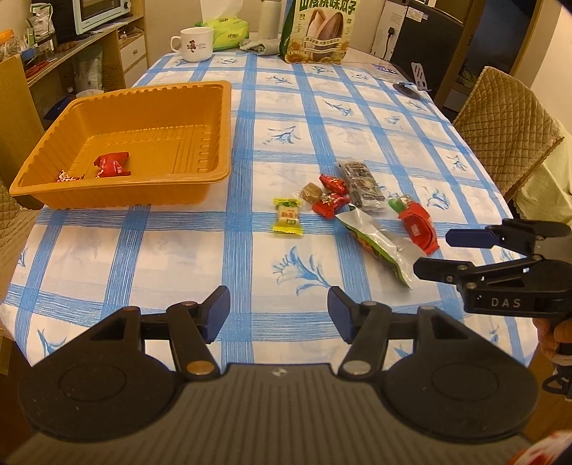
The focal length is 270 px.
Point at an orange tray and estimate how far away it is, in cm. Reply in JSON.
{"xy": [173, 131], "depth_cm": 36.6}
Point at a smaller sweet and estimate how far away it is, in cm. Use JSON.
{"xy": [326, 207], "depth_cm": 29.8}
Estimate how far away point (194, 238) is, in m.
0.27
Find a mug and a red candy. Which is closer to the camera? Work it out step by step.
Mug: at (195, 49), depth ≈ 52.0 cm
Red candy: at (332, 183), depth ≈ 30.7 cm
Comparison: 30.7 < 52.0
Closer to the camera: red candy
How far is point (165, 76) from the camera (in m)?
0.49
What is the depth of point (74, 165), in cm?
30.4
